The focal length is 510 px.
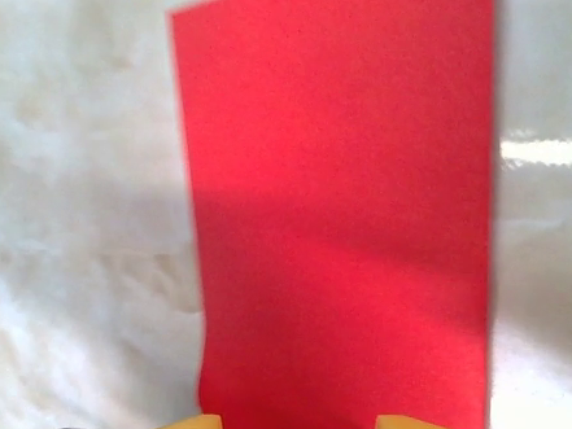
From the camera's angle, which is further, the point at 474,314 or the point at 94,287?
the point at 94,287

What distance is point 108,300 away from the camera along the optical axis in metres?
0.20

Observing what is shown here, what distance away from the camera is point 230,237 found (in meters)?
0.16

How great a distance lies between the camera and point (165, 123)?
16.5cm

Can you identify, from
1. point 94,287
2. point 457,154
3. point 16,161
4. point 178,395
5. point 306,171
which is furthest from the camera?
point 16,161

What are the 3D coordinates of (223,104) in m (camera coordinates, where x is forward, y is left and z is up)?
(0.149, 0.018, 0.031)

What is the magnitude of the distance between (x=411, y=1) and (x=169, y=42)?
0.08 m

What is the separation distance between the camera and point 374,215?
124 millimetres

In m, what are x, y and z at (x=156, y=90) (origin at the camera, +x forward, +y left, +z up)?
(0.165, 0.041, 0.039)

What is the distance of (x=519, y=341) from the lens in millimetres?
107

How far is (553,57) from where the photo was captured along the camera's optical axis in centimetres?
9.6

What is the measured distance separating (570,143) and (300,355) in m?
0.09

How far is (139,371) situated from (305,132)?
0.12m

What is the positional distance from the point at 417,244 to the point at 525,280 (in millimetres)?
25

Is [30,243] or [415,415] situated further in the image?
[30,243]

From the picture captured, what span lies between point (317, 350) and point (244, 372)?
32mm

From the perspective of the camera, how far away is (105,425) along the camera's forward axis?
0.22 m

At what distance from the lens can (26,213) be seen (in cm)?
23.4

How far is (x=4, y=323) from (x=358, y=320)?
223mm

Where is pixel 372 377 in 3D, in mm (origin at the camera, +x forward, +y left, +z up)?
(131, -23, -43)

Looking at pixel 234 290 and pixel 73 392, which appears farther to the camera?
pixel 73 392

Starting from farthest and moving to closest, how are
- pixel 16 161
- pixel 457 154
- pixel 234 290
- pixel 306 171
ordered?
pixel 16 161 > pixel 234 290 > pixel 306 171 > pixel 457 154

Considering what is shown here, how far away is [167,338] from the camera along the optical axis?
184mm
